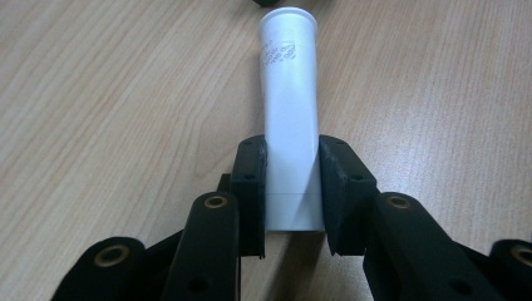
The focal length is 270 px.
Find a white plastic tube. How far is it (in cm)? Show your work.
Pixel: (289, 28)
Edges: (266, 120), (316, 118)
Size in the image = √((316 − 266)² + (120 − 118)²) = 50 px
Real size ≈ 1.7 cm
Distance = focal length × real size / size in the image = 270 × 1.7 / 50 = 9.2 cm
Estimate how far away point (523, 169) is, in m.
0.111
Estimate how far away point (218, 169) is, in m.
0.115
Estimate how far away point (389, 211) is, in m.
0.067
